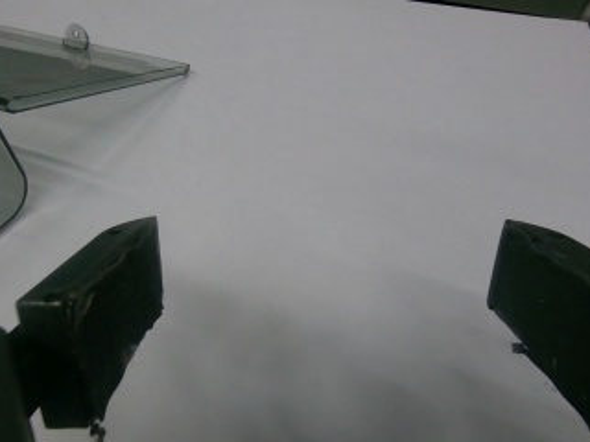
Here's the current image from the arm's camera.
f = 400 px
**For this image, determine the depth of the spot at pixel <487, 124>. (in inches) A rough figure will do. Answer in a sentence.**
From the lens, the spot at pixel <487, 124> is about 9 inches away.

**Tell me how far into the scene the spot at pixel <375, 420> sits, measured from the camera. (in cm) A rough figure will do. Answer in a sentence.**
Measured from the camera, the spot at pixel <375, 420> is 12 centimetres away.

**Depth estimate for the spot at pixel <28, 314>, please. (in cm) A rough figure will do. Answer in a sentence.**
From the lens, the spot at pixel <28, 314> is about 6 centimetres away.

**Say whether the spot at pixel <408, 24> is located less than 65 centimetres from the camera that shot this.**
Yes

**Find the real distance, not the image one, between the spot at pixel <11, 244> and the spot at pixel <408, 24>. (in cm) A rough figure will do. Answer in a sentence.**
The actual distance between the spot at pixel <11, 244> and the spot at pixel <408, 24> is close to 31 centimetres.

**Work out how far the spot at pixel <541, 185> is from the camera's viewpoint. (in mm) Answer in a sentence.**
Measured from the camera, the spot at pixel <541, 185> is 192 millimetres away.

